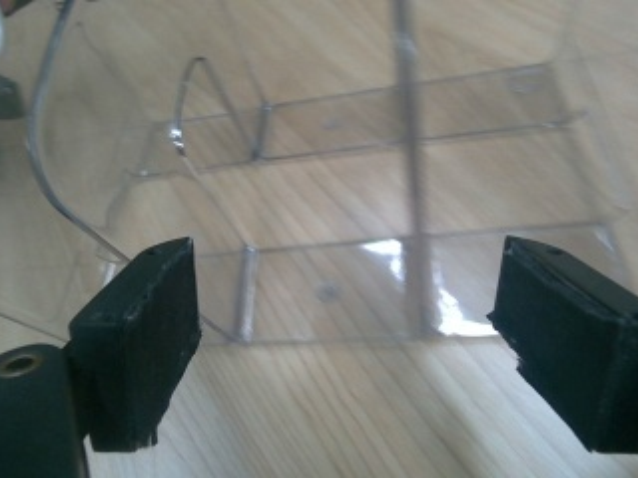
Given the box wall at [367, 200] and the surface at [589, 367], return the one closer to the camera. the surface at [589, 367]
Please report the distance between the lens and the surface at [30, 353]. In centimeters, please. roughly 6.4 cm
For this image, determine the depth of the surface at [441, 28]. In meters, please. roughly 0.258 m
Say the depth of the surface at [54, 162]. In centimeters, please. roughly 27.9 cm
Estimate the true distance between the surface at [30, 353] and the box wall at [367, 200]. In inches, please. roughly 6.5 in
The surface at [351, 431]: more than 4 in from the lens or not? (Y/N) Y
